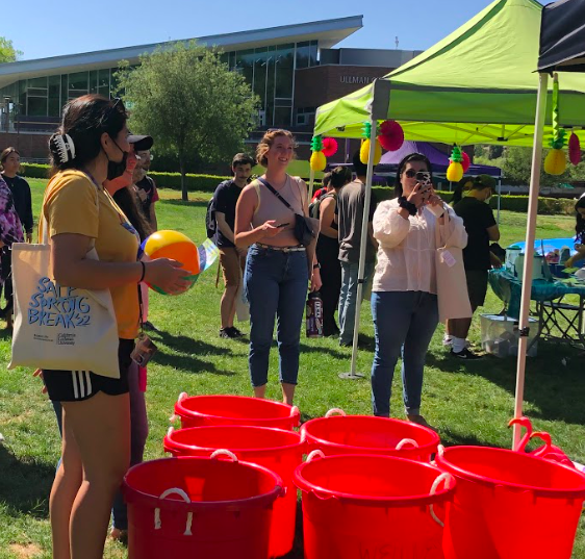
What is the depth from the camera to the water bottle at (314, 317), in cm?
647.7
